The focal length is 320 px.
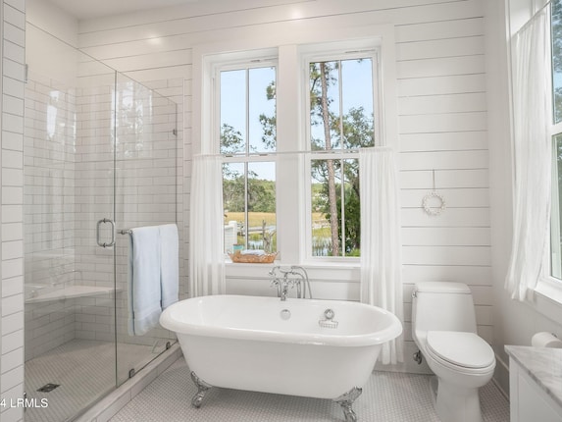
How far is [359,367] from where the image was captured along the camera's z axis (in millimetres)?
1803

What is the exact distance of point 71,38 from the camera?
3085mm

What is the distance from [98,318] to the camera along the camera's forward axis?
2308 mm

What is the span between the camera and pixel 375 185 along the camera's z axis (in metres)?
2.44

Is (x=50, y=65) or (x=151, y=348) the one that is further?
(x=151, y=348)

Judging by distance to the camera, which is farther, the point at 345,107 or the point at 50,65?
the point at 345,107

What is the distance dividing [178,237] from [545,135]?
2763 mm

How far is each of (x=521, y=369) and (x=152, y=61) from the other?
3416mm

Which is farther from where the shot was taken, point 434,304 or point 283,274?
point 283,274

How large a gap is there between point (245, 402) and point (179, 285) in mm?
1247

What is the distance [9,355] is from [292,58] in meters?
2.68

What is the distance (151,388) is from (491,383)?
8.03ft

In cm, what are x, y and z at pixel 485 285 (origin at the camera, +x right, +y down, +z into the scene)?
(155, 56, 238)

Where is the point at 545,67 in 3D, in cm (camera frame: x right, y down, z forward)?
(147, -80, 173)

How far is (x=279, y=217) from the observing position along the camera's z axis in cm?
277

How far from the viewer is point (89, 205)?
2.33 meters

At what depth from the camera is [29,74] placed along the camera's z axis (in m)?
1.98

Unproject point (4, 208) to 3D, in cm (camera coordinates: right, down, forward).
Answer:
(-126, -1, 146)

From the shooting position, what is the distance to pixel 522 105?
6.07ft

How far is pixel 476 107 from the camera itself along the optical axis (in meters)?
2.41

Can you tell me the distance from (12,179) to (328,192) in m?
2.09
